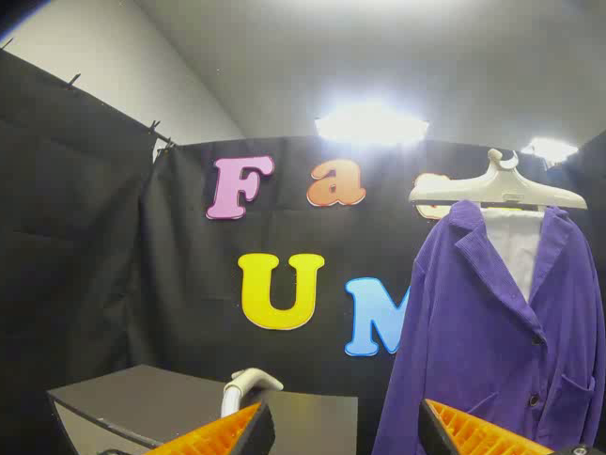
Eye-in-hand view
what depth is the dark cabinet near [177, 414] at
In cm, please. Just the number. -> 35.4
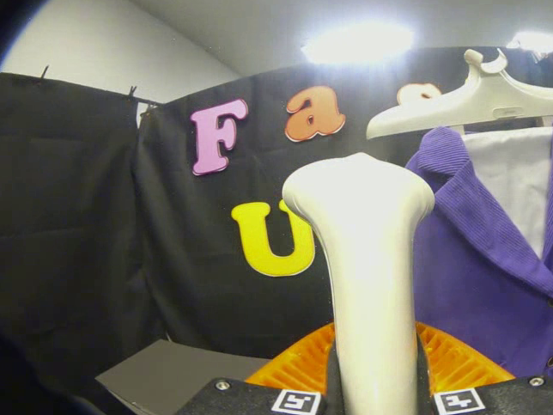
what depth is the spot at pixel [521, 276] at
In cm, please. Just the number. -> 19.9
